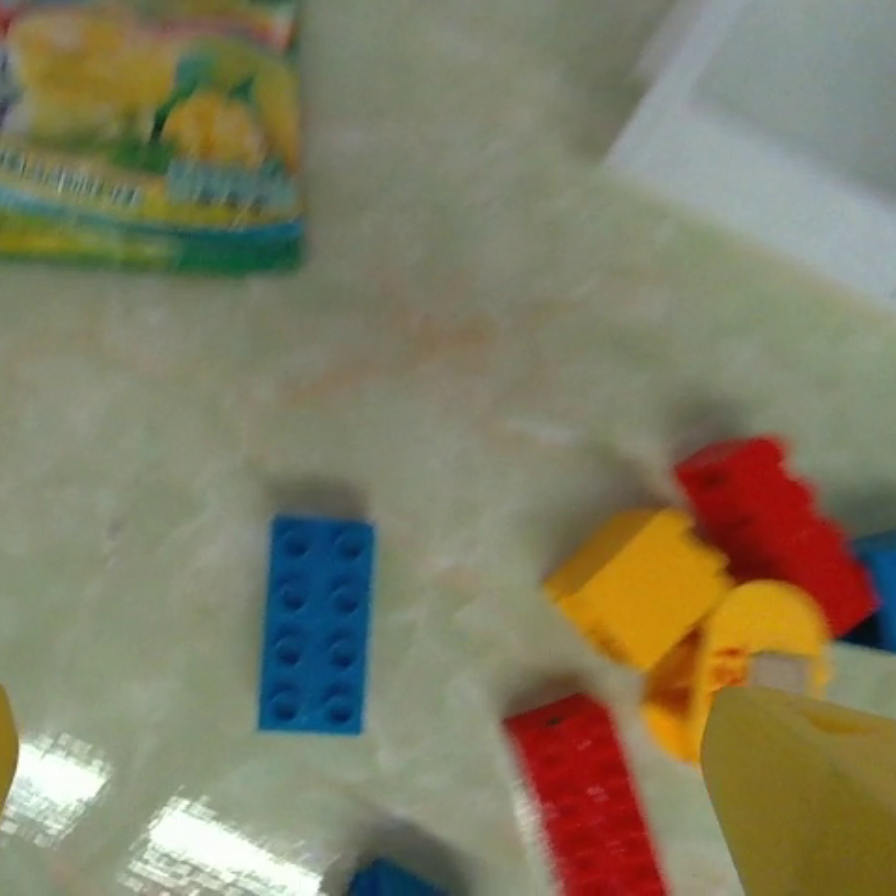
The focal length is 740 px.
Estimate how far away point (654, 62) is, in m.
0.257
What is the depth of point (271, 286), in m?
0.250
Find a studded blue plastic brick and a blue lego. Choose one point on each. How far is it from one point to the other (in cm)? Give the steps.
Studded blue plastic brick: at (383, 872), depth: about 22.1 cm
Blue lego: at (322, 559), depth: about 22.3 cm
Offset across the image: about 9.7 cm
Depth offset = 22.3 - 22.1 = 0.2 cm
Straight-line distance = sqrt(offset across the image^2 + depth offset^2) = sqrt(9.7^2 + 0.2^2) = 9.7 cm
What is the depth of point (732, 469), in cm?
22.5
